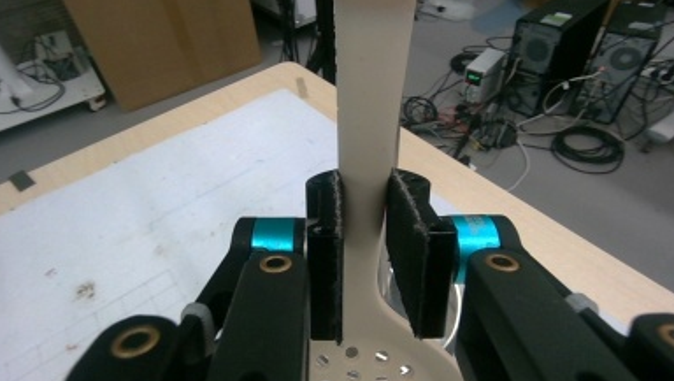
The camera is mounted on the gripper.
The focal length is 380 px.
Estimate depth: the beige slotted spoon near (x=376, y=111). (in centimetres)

9.3

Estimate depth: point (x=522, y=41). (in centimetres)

143.0

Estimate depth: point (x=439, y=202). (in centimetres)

41.6

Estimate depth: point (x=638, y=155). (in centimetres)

138.0

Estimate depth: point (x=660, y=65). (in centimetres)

164.0

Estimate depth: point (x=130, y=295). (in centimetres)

34.7

